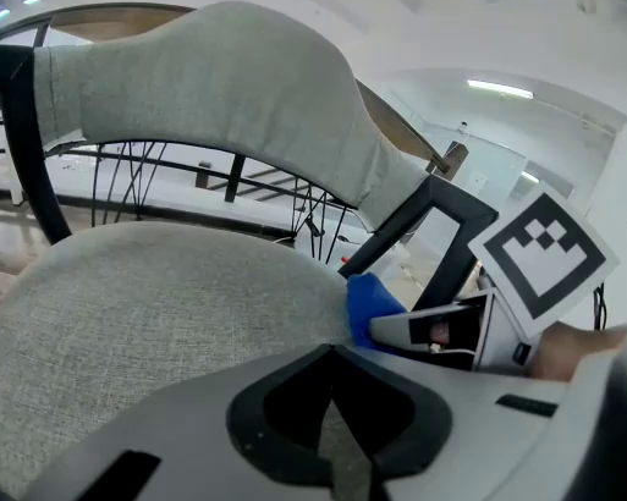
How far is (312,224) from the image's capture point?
918 mm

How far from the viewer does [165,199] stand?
32.17 inches

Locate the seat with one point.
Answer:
(141,312)

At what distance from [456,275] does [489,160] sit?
13.427 feet

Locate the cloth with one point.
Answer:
(369,309)

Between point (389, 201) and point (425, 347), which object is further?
point (389, 201)

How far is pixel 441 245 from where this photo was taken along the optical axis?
3.085 m

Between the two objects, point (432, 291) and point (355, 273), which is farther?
point (355, 273)

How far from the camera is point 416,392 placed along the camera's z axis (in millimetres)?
49

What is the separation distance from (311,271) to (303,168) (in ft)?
0.586

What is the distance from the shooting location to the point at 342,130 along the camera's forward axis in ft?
0.899

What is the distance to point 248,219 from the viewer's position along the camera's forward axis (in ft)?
3.322

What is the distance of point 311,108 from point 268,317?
31.3 cm

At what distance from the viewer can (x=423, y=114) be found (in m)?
3.212

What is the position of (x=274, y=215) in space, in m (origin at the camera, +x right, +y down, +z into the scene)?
(-0.245, -0.218, 1.141)

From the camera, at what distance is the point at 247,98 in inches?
9.32

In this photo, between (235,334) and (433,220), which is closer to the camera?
(235,334)

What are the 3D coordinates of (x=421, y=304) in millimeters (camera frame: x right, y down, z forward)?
(132, 67, 200)

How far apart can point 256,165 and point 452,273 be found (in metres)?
2.502
